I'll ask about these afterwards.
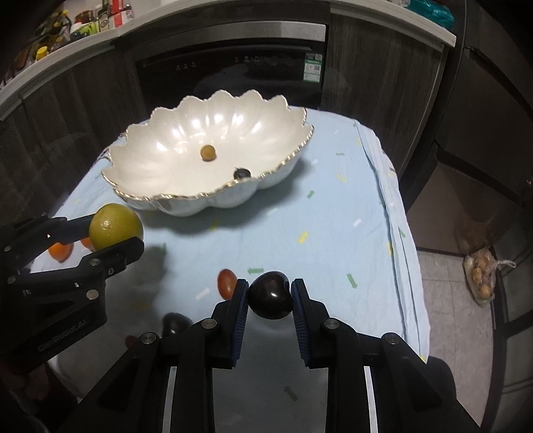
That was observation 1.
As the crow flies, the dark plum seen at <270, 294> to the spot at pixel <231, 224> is 12.4 centimetres.
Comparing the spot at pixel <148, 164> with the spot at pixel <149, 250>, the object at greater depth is the spot at pixel <148, 164>.
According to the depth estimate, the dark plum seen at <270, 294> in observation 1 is 10.7 centimetres from the camera.
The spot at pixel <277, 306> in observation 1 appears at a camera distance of 10.6 centimetres.
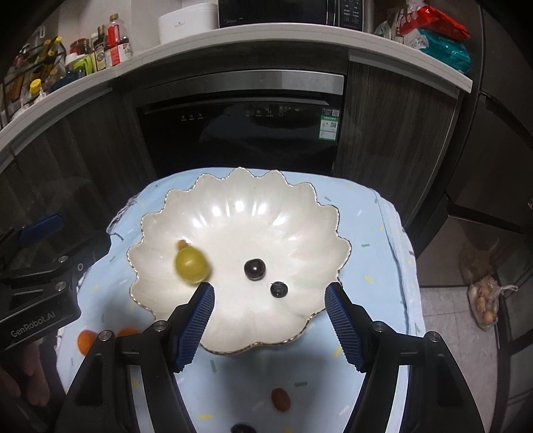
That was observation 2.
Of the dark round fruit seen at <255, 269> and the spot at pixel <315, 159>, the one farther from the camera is the spot at pixel <315, 159>.
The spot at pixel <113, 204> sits 49.0 centimetres from the camera.
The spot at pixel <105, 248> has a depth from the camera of 11.1 centimetres.
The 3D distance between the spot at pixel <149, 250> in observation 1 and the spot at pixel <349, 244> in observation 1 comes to 21.3 centimetres.
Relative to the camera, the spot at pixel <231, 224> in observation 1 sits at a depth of 21.7 centimetres.
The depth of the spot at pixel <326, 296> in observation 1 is 16.9 centimetres.
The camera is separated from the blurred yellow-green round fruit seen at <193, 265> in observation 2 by 23.3 centimetres.
